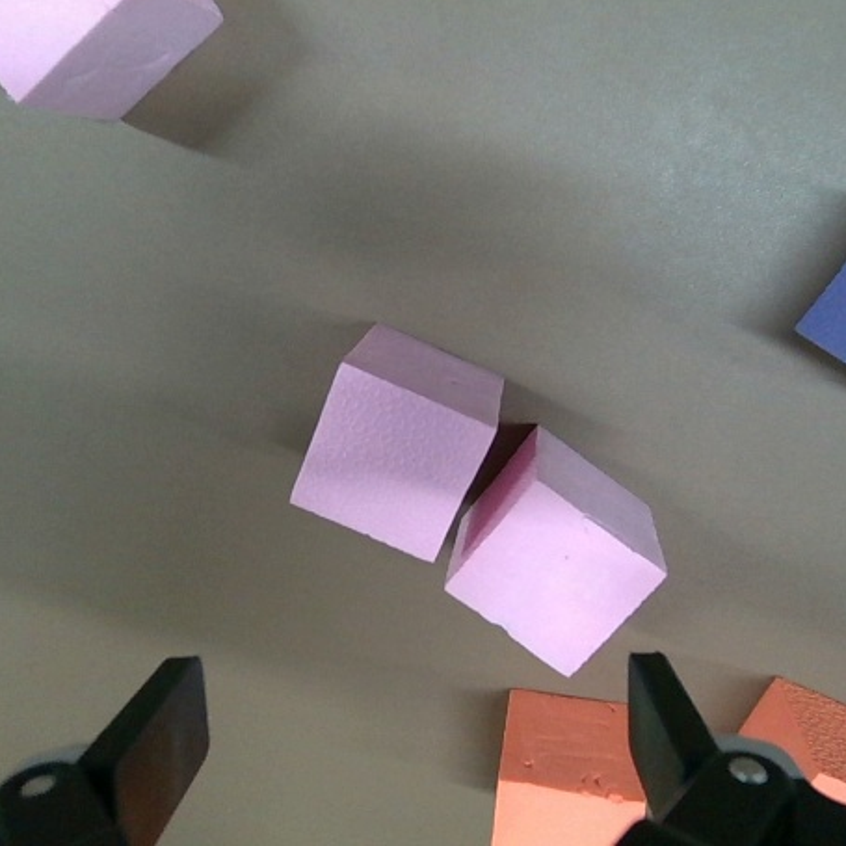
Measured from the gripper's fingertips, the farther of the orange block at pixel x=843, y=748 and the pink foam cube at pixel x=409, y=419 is the orange block.
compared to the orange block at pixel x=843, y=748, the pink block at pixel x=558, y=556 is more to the left in this shot.
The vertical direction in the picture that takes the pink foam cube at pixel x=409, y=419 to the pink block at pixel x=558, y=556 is down.
